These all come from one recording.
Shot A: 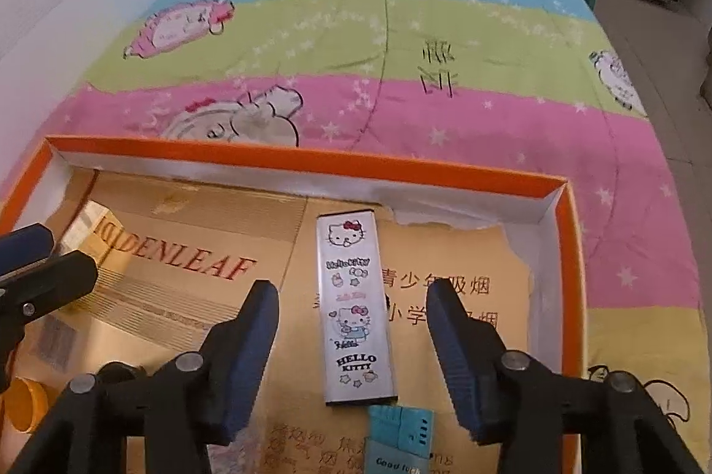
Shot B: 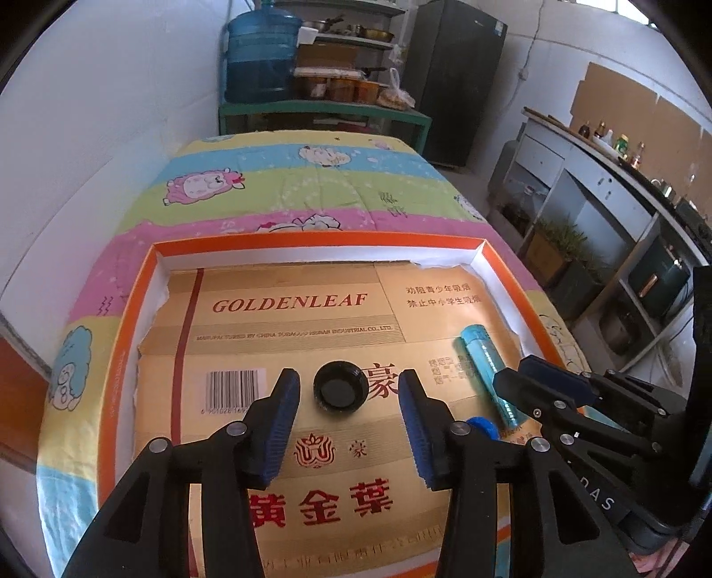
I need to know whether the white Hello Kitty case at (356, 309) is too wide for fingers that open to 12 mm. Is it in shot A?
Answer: yes
